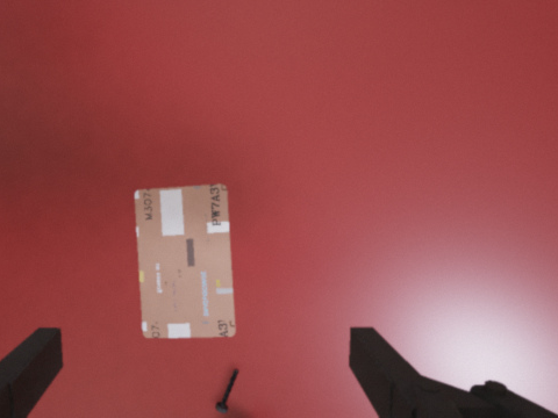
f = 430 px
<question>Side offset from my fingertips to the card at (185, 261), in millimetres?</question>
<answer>Something like 15mm left.</answer>
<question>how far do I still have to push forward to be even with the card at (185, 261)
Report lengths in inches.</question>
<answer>Around 4.3in to go.</answer>
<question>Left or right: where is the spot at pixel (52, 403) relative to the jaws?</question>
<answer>Confirmed: left.</answer>
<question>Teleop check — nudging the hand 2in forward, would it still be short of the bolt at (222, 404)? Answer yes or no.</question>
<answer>Yes.</answer>
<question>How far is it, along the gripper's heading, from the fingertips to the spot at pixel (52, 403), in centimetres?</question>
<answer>About 10.9cm, forward only.</answer>
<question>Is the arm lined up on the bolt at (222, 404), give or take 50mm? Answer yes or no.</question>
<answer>No.</answer>
